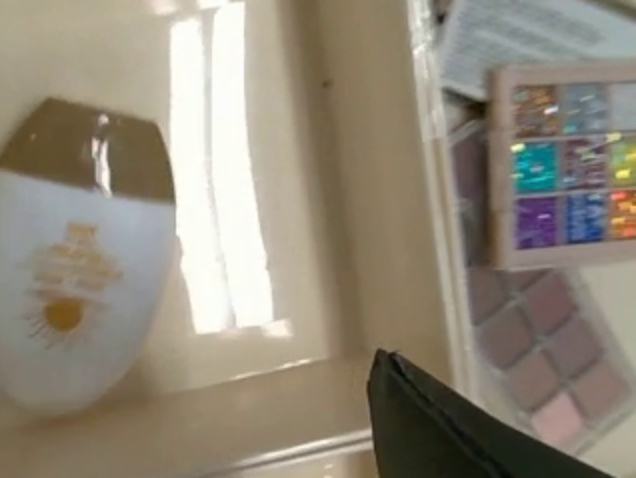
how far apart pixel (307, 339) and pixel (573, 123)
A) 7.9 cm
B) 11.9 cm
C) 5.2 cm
B

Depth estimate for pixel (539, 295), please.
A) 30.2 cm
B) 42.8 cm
A

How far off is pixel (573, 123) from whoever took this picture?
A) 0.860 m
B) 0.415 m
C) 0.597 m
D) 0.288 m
D

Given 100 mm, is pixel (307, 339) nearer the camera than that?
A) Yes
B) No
B

